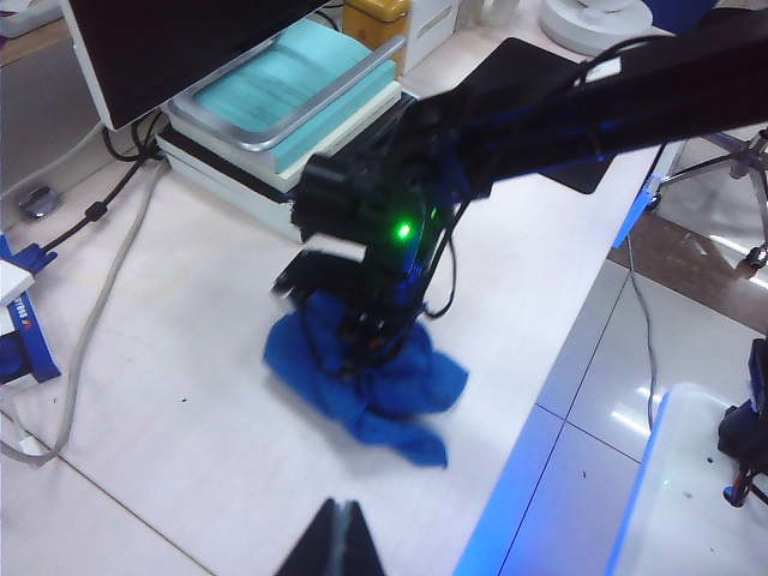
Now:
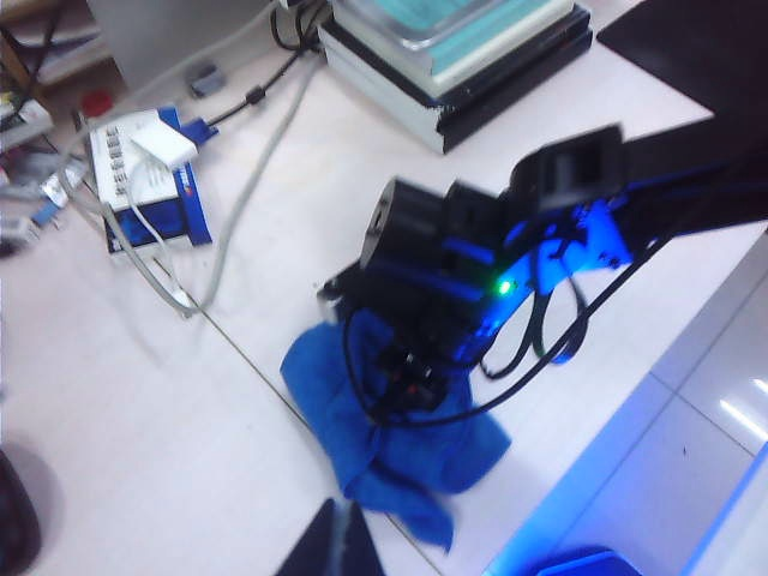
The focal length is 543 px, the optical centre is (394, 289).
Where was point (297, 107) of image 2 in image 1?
[143, 216]
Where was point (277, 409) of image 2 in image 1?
[157, 549]
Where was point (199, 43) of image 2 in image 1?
[26, 167]
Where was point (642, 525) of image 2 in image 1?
[562, 558]
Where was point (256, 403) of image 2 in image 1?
[131, 548]
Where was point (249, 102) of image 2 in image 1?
[89, 219]
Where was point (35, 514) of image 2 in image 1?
out of view
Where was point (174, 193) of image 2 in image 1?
[10, 328]
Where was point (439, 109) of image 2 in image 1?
[290, 203]
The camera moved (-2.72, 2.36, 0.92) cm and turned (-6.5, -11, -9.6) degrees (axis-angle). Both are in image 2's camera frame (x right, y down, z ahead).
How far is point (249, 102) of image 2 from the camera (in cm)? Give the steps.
In image 1: (89, 219)
Lens distortion: small
Corrected for the turn = (89, 219) rotated by (6.5, 11, 9.6) degrees = (228, 124)
Shift in y = 124 - 102 = 22 px
Pixels from centre = 124 - 289 = -165 px
Depth = (focal length · move down - pixels from centre · move ahead) / shift = (543 · 2.36 - (-165) · 0.92) / 22 = (1281.48 - (-151.8)) / 22 = 1433.28 / 22 = 65.1 cm
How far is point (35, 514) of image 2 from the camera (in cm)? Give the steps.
In image 1: out of view, so can't triangulate
Estimated depth ≈ 43.7 cm
